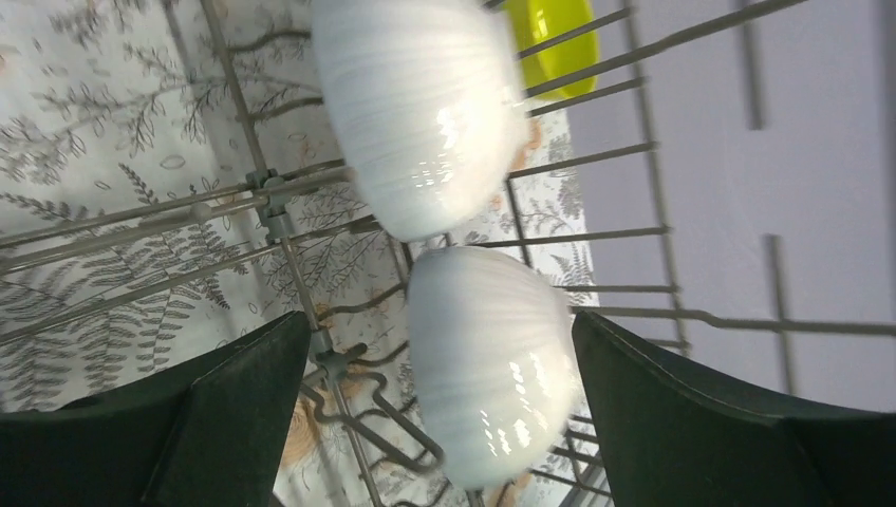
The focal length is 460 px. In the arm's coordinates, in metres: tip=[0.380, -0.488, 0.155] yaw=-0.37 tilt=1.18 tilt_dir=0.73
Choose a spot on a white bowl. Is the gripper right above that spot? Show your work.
White bowl: pixel (421, 87)
Where the gripper would land: (260, 309)
Error right in the picture: about -0.008 m, ignoring height (the point only appears right of the landing spot because of the viewpoint)
Error up in the picture: about 0.076 m
Picture right, in the arm's axes = (cos(yaw), sin(yaw)) = (cos(-0.37), sin(-0.37)) = (0.932, -0.362)
Picture up, in the arm's axes = (-sin(yaw), cos(yaw)) = (0.362, 0.932)
Move = error right * picture right + error up * picture up = -0.008 * (0.932, -0.362) + 0.076 * (0.362, 0.932) = (0.020, 0.074) m
Target = tip + move = (0.380, -0.488) + (0.020, 0.074) = (0.400, -0.414) m
Length of the move = sqrt(0.020^2 + 0.074^2) = 0.077 m
Lined up (within 0.02 m)? 0.077 >= 0.02, so no
